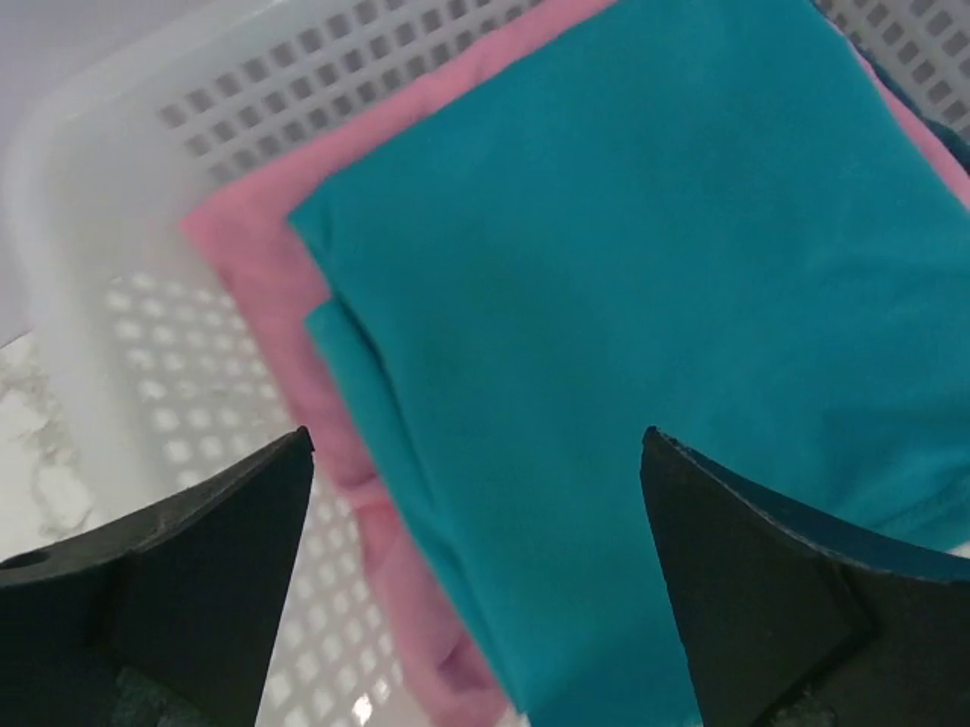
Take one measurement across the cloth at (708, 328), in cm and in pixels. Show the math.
Real size ≈ 20.3 cm
Endpoints: (405, 515), (943, 185)
Apparent size = √((943 − 405)² + (515 − 185)²) = 631 px
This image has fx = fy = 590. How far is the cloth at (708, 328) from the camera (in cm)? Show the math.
Distance = focal length × real size ÷ apparent size = 590 × 20.3 ÷ 631 = 19.0 cm
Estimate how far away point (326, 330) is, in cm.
20.9
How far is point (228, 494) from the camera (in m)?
0.102
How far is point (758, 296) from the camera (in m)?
0.193
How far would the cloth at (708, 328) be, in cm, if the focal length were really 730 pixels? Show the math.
Distance = focal length × real size ÷ apparent size = 730 × 20.3 ÷ 631 = 23.5 cm
